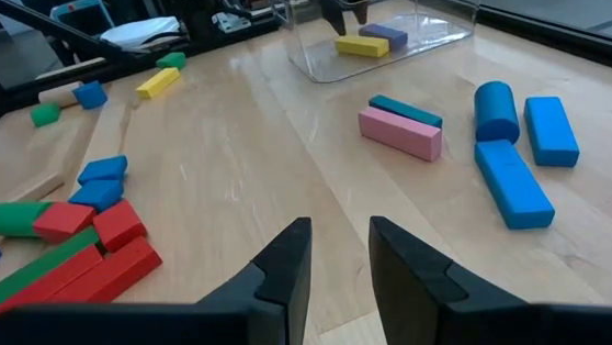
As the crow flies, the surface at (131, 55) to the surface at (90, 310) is 0.665 m.
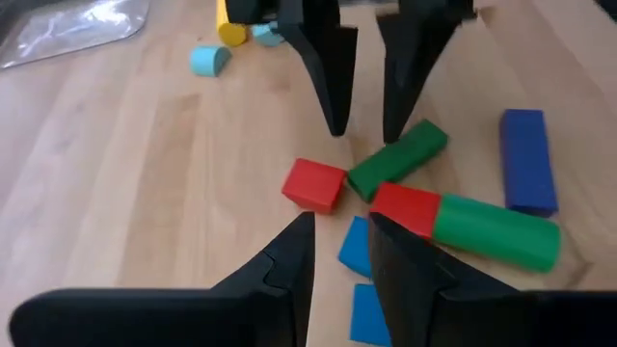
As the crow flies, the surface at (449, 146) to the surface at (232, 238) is 0.173 m.
